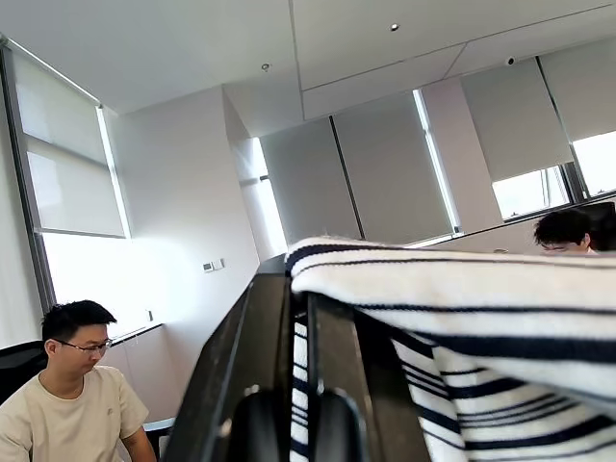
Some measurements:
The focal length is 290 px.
Prompt: Are the camera and the spot at pixel (520, 280) separated by more than 120 millimeters? Write 1 for yes and 0 for no.
Response: 0

Prompt: Are the camera and the spot at pixel (313, 316) separated by more than 41 millimeters? Write 1 for yes and 0 for no.
Response: 1

Prompt: Are the camera and the spot at pixel (293, 300) separated by more than 170 millimeters? Write 1 for yes and 0 for no.
Response: 0

Prompt: Are the camera and the spot at pixel (427, 415) separated by more than 130 millimeters? Write 1 for yes and 0 for no.
Response: 0

